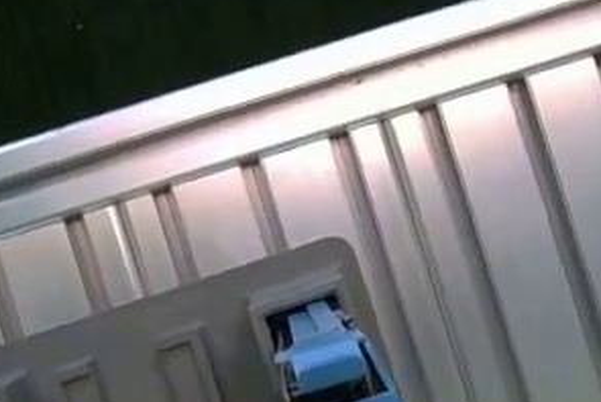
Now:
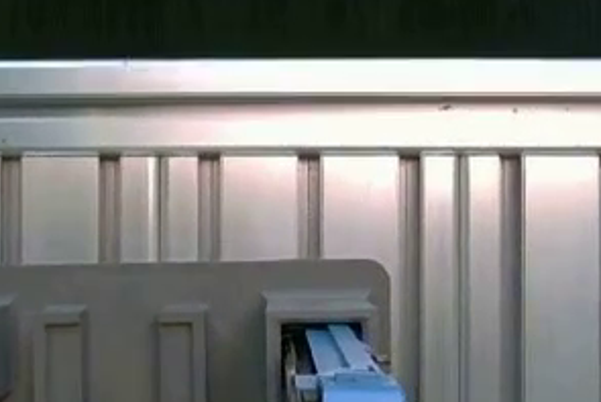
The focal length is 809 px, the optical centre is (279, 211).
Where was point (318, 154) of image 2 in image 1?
[257, 158]
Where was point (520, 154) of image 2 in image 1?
[435, 102]
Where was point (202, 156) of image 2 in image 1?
[155, 191]
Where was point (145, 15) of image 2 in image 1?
[81, 74]
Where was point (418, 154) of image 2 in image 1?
[345, 130]
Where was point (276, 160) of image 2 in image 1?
[221, 174]
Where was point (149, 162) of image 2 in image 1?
[110, 211]
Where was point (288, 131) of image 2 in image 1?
[224, 146]
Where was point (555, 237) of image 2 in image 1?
[489, 166]
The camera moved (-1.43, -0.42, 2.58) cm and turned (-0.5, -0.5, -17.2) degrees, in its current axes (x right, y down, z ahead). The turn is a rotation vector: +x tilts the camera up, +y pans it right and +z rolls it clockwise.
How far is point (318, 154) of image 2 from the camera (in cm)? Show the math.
Same point in image 1: (257, 158)
Lens distortion: small
Corrected for the turn = (257, 158) rotated by (0.5, 0.5, 17.2) degrees = (282, 148)
Shift in x = 282 - 318 = -36 px
Pixels from centre = 282 - 279 = 3 px
Depth = (focal length * move right - pixels from centre * move ahead) / shift = (809 * (-1.43) - 3 * 2.58) / (-36) = (-1156.87 - 7.74) / (-36) = -1164.61 / (-36) = 32.4 cm
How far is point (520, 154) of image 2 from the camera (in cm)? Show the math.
Same point in image 1: (435, 102)
Lens distortion: small
Corrected for the turn = (435, 102) rotated by (0.5, 0.5, 17.2) degrees = (469, 147)
Shift in x = 469 - 520 = -51 px
Pixels from centre = 469 - 279 = 190 px
Depth = (focal length * move right - pixels from centre * move ahead) / shift = (809 * (-1.43) - 190 * 2.58) / (-51) = (-1156.87 - 490.2) / (-51) = -1647.07 / (-51) = 32.3 cm
